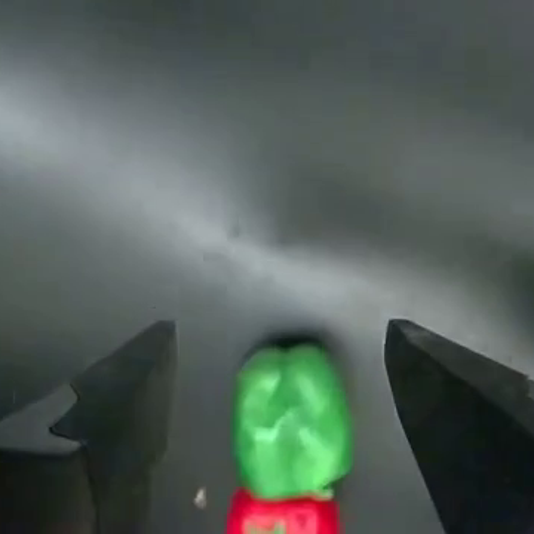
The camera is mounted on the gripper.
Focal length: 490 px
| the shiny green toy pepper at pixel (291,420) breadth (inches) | 2.6 |
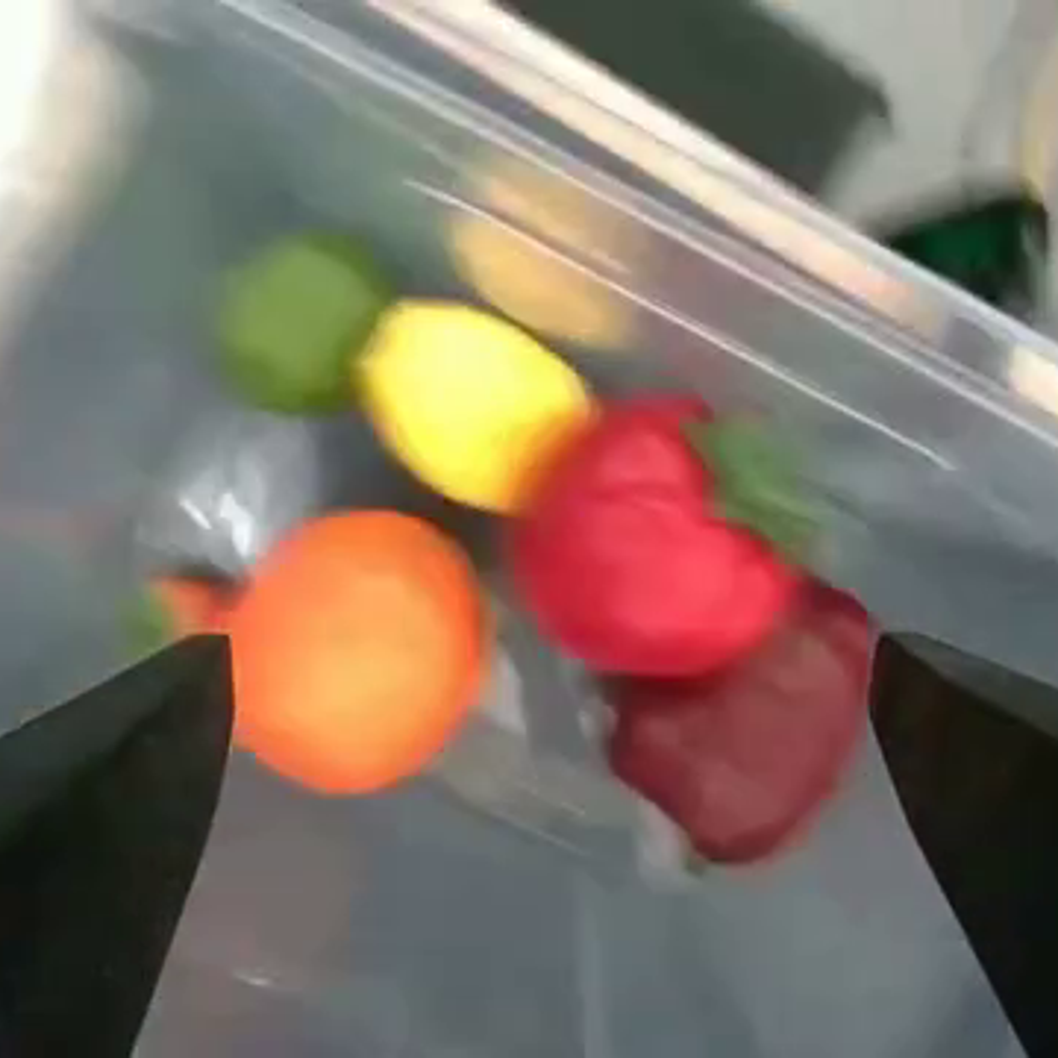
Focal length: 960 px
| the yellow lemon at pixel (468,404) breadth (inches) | 2.4 |
